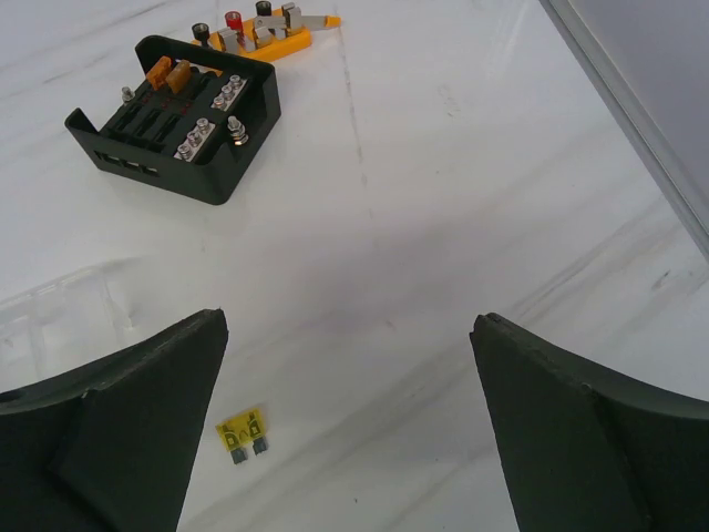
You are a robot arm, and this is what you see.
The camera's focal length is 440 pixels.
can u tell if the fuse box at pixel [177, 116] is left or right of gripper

left

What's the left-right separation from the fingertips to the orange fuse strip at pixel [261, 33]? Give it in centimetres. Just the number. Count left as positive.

5.9

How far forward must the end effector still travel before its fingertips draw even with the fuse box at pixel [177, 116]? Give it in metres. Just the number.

0.140

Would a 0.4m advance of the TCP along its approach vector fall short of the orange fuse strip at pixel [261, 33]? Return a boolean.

false

